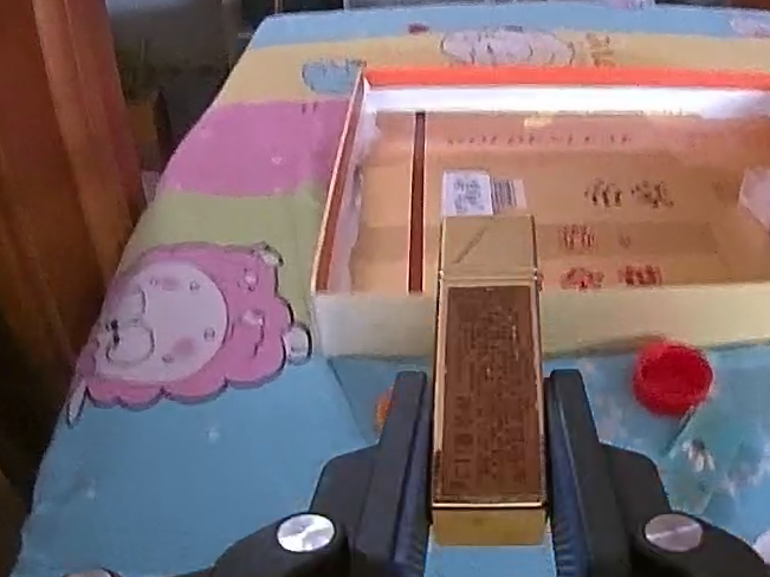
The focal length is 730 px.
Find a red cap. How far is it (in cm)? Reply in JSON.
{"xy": [671, 370], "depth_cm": 27.0}
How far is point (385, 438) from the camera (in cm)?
10.1
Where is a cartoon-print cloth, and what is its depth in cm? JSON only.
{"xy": [191, 326], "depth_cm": 28.7}
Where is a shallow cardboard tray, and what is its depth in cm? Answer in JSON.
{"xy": [618, 315], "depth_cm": 27.7}
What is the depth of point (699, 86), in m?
0.473
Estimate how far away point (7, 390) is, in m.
0.278
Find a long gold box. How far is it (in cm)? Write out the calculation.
Position in the image: (486, 386)
Opposite edges: (433, 380), (542, 380)
Size in the image = 542 - 433 = 109 px
Real size ~ 1.8 cm
Depth = focal length * real size / size in the image = 730 * 1.8 / 109 = 12.1 cm
